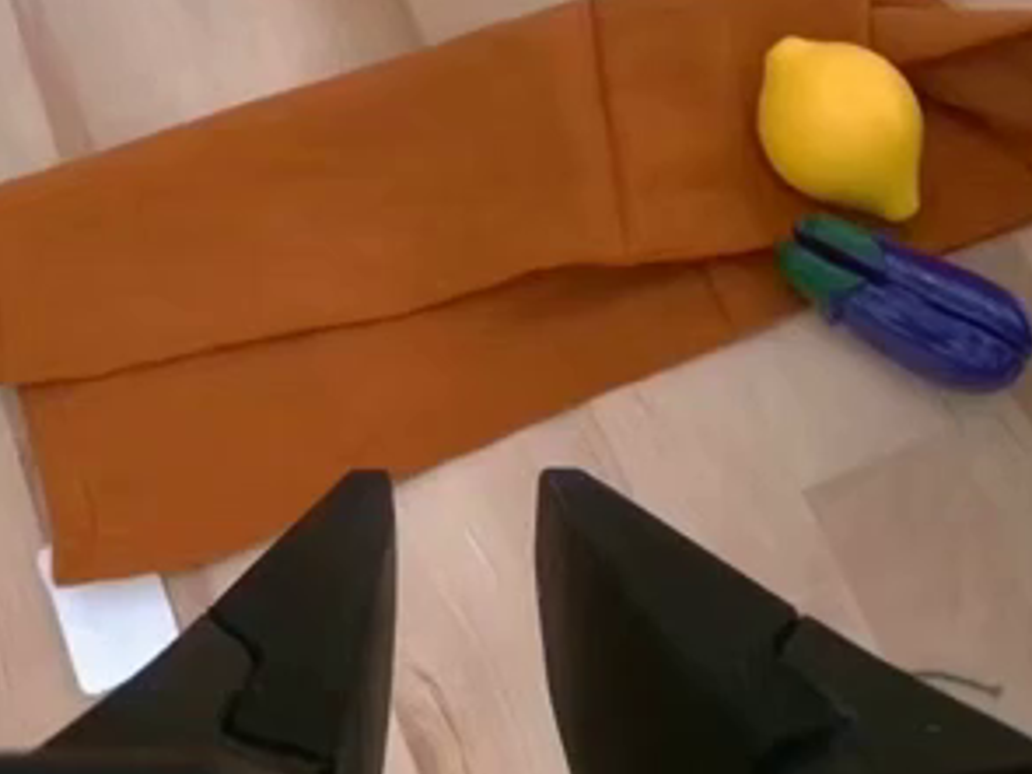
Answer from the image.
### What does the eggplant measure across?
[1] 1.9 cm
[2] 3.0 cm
[2]

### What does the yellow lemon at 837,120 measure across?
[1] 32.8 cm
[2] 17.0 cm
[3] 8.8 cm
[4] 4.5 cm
[4]

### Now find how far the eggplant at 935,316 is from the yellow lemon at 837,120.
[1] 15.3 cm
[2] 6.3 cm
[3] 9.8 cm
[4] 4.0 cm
[2]

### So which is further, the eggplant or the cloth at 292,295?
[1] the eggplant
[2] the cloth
[2]

